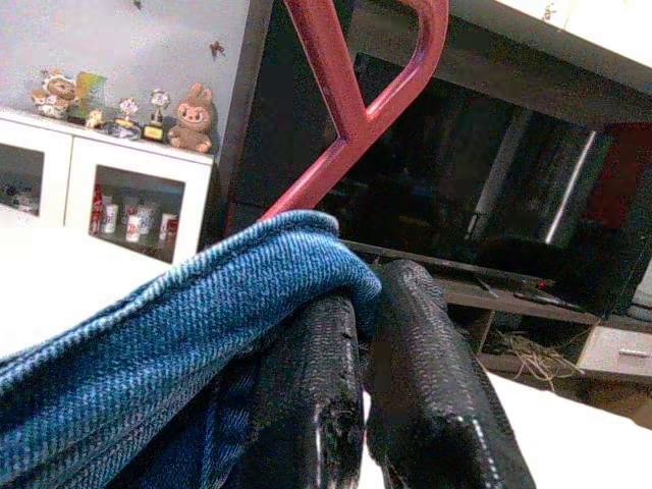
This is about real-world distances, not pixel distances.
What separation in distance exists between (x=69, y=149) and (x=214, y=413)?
4.015 ft

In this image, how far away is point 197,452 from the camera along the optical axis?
0.270 feet

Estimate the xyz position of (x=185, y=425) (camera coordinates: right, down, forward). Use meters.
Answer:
(-0.028, 0.038, 0.083)

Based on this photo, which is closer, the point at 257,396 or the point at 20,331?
the point at 257,396

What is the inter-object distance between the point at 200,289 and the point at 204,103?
4.784 ft

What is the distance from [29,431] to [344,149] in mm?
79

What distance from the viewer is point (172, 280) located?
61 mm

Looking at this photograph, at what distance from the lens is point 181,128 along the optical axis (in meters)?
1.375

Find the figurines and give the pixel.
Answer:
(122, 107)

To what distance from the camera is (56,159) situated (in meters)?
1.075

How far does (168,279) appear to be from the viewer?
61 millimetres

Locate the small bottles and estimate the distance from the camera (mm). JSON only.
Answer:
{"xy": [130, 219], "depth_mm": 1216}

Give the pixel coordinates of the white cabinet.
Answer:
[182, 200]

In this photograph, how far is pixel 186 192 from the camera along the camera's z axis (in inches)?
45.92

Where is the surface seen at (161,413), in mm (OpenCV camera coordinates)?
(-27, 28, 66)

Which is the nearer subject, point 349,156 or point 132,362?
point 132,362

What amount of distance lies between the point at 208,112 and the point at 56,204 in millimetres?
553

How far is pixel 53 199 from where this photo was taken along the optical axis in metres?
1.095

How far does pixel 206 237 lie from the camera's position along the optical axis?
127.6 centimetres

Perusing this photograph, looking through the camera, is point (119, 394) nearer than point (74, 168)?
Yes
